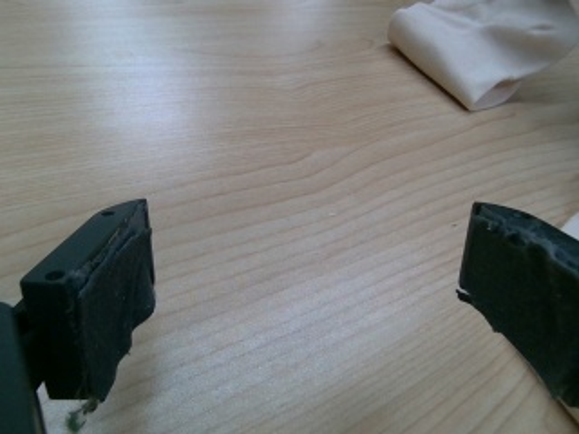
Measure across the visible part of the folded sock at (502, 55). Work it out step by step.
True span ≈ 10.1 cm
Edges: (404, 55), (565, 55)
Span in pixels = 565 − 404 = 161 px
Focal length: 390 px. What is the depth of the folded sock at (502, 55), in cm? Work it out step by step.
Depth = focal length × true span ÷ span in pixels = 390 × 10.1 ÷ 161 = 24.5 cm
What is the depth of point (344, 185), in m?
0.172
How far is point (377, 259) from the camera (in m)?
0.149
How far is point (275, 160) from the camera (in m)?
0.173
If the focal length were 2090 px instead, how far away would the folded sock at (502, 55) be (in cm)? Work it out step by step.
Depth = focal length × true span ÷ span in pixels = 2090 × 10.1 ÷ 161 = 131.1 cm
